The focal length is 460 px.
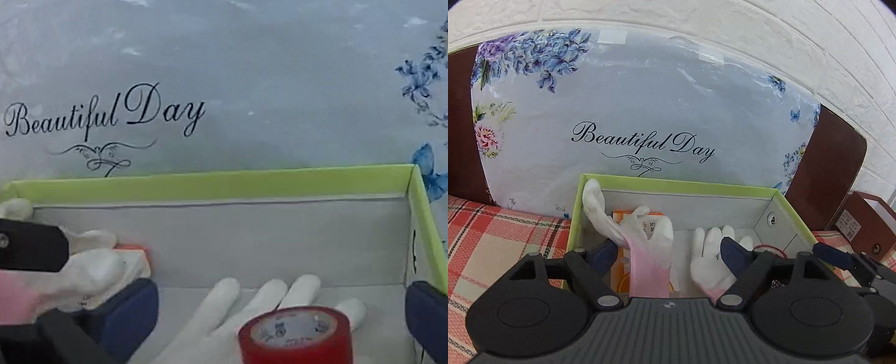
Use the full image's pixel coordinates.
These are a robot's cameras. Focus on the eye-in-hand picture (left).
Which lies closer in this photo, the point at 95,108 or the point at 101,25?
the point at 101,25

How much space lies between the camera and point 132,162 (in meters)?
0.308

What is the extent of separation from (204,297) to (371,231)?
118mm

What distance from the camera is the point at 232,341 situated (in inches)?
9.96

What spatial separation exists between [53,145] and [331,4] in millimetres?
218

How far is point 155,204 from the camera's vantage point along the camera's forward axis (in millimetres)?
289

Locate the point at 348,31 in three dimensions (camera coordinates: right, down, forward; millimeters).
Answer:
(65, -82, 231)

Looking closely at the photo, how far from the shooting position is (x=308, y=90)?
0.251 meters

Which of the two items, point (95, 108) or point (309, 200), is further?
point (95, 108)

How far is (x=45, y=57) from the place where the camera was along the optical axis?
0.970ft

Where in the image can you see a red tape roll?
(295, 345)

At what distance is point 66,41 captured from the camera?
28.6 cm

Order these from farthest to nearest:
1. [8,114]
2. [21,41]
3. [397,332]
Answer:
1. [8,114]
2. [21,41]
3. [397,332]

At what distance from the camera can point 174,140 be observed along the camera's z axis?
0.289m

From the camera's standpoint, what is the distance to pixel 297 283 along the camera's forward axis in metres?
0.282

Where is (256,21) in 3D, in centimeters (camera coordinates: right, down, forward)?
(1.6, -9.0, 24.4)

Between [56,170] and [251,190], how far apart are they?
0.158m

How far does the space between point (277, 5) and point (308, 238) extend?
138mm
